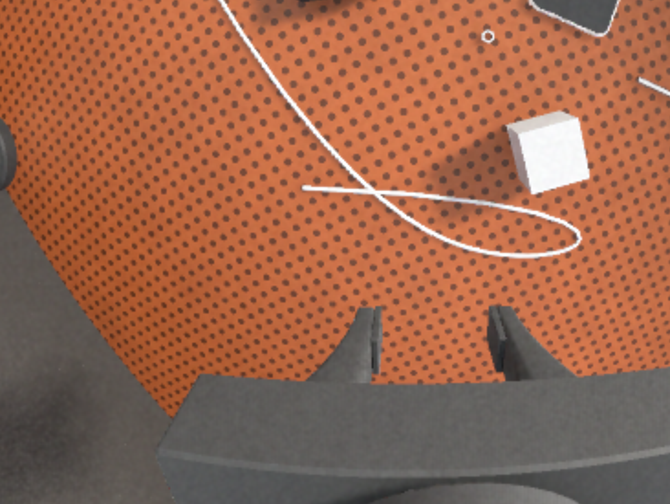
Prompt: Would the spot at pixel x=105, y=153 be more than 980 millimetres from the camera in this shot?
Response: Nope.

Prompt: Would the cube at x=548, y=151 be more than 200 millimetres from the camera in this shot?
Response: Yep.

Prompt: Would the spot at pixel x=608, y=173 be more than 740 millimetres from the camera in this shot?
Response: Nope.

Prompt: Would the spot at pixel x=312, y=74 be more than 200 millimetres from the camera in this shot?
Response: Yep.

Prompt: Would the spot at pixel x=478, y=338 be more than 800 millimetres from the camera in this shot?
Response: Nope.

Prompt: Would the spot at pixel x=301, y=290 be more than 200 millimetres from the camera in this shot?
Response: Yep.

